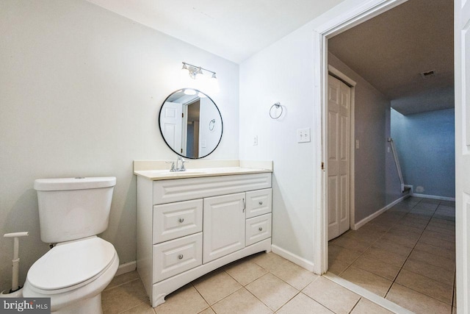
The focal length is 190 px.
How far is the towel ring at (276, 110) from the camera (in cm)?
192.0
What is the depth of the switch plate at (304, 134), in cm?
167.4
